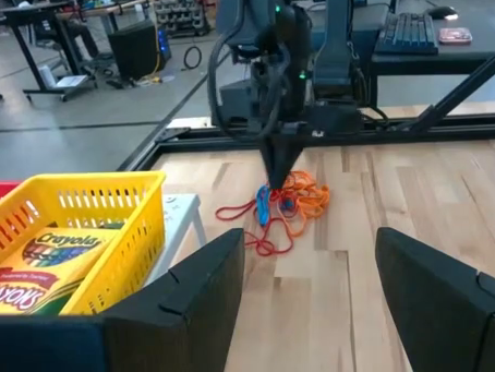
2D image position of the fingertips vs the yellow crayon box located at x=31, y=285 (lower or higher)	Higher
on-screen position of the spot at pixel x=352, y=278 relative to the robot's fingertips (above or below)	Below
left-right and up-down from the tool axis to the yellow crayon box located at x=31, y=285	6.0 in left, 2.7 in down
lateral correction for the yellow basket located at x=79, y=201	Left
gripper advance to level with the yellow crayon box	2.7 in
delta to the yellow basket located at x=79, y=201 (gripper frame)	6.5 in left, 2.1 in down, 5.9 in forward
